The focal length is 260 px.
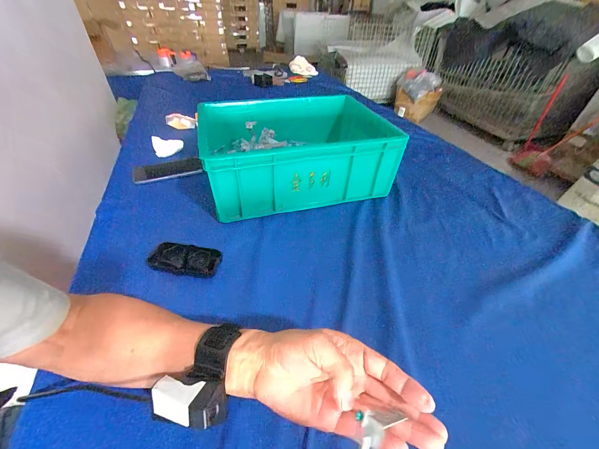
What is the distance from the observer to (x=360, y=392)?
239mm

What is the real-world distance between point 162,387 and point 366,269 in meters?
0.405

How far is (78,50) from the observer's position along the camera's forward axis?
3.727 ft

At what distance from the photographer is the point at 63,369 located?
264mm

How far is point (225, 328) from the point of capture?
27.7 centimetres

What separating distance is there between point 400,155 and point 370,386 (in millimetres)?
445

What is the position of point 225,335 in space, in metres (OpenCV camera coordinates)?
(-0.076, 0.116, 0.265)

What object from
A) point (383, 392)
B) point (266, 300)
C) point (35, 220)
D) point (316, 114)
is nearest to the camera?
point (383, 392)

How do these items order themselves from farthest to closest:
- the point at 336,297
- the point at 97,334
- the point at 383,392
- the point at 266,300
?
the point at 266,300, the point at 336,297, the point at 97,334, the point at 383,392

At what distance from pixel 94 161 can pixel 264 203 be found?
1.249m

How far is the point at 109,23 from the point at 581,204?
3.260 metres

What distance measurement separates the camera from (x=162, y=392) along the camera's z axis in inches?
8.85

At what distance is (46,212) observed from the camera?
49.47 inches

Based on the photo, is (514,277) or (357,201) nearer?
(514,277)

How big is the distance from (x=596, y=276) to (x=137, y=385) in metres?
0.693

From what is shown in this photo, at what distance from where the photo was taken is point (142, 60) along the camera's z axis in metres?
1.660

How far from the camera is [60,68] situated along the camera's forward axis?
1.139 m

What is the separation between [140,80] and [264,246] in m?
1.476

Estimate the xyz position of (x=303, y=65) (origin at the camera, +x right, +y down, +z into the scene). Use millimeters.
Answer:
(24, -924, 1484)

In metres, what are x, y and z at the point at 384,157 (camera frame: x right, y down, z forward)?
(0.177, -0.140, 0.531)

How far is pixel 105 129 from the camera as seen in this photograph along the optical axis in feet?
4.072

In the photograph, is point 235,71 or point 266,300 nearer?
point 266,300
